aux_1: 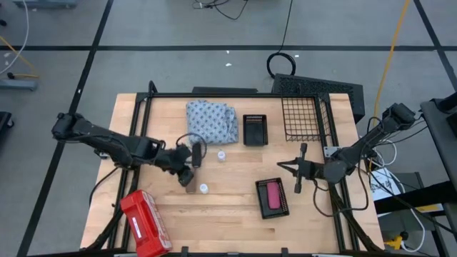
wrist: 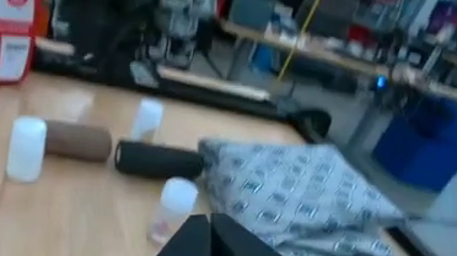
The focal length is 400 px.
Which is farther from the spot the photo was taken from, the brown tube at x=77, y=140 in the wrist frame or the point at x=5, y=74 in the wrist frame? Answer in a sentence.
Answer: My answer is the point at x=5, y=74 in the wrist frame.
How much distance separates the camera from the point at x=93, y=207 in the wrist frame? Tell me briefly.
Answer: Looks like 38.5 centimeters.
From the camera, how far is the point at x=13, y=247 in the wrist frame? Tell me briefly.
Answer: Roughly 30.1 centimeters from the viewpoint.
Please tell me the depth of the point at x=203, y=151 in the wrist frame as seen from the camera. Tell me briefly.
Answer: Roughly 51.2 centimeters from the viewpoint.
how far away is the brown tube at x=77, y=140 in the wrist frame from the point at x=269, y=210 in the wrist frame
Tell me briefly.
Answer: Around 22.9 centimeters.
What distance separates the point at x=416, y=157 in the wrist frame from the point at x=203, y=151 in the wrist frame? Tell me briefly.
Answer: Roughly 312.7 centimeters in a straight line.
